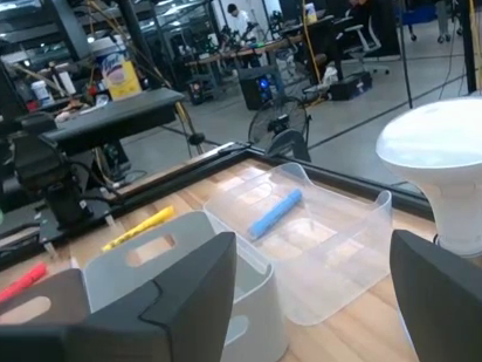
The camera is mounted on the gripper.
Whether the smooth blue plastic marker is to the gripper's right.
no

By how much should the gripper move forward to bring its tips level with the smooth blue plastic marker? Measure in centimeters. Number only.
37.2

